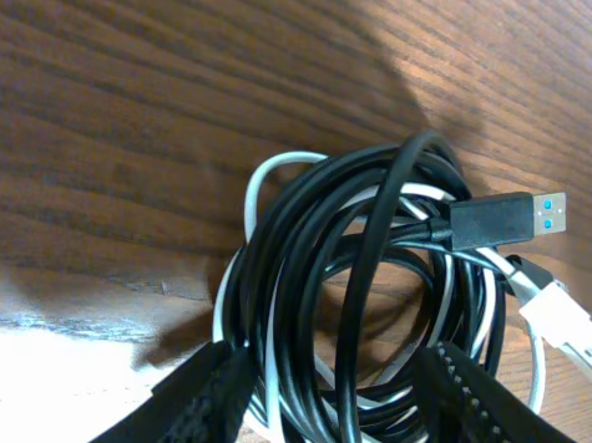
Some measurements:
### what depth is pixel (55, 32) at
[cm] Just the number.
9.3

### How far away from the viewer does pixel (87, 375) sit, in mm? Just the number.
112

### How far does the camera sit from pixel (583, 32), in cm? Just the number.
17.6

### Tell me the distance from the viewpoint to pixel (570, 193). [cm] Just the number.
19.8

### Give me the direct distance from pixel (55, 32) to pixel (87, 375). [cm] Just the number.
8.4

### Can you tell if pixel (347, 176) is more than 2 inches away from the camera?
Yes.

